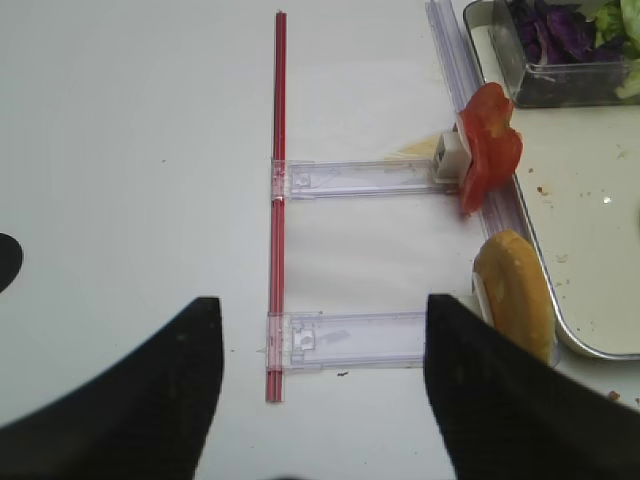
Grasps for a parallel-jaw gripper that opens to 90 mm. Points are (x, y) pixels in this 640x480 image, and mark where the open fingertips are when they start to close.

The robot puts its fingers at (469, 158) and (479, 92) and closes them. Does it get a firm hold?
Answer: No

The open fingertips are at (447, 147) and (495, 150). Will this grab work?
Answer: No

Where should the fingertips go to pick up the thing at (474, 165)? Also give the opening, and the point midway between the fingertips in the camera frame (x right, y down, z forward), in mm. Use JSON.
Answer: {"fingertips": [[431, 128], [532, 176]], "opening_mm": 86, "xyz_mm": [125, -51, 385]}

